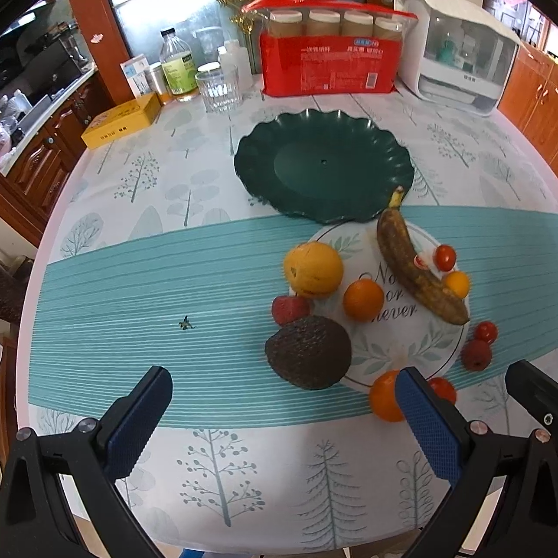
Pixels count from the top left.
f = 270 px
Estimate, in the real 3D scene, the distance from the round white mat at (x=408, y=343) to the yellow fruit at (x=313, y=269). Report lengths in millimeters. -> 120 mm
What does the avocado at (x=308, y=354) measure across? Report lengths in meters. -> 0.064 m
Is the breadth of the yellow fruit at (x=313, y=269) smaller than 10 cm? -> yes
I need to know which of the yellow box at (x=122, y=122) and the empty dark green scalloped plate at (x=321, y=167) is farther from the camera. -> the yellow box
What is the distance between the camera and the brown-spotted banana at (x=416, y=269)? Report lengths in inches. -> 9.1 in
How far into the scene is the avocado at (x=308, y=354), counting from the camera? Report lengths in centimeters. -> 19.0 cm
